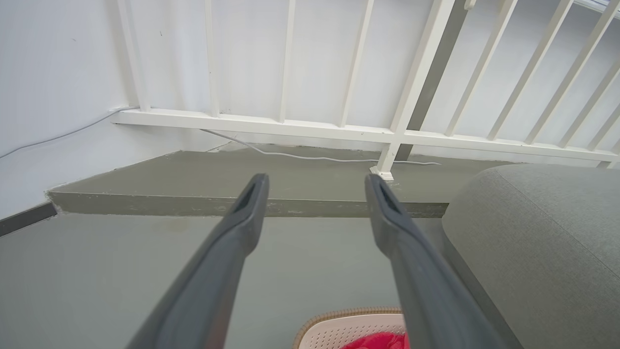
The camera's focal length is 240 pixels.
depth from camera for the surface at (70, 129) -> 58.0 centimetres
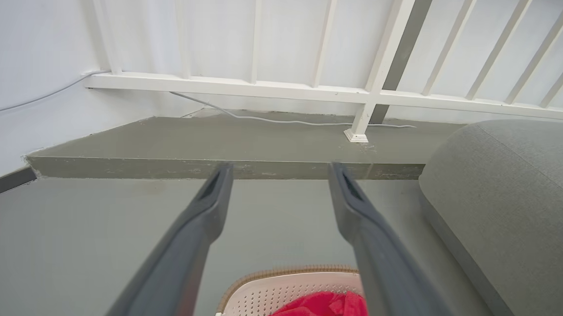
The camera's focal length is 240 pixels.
depth from camera for the surface at (28, 215) -> 54.4 centimetres
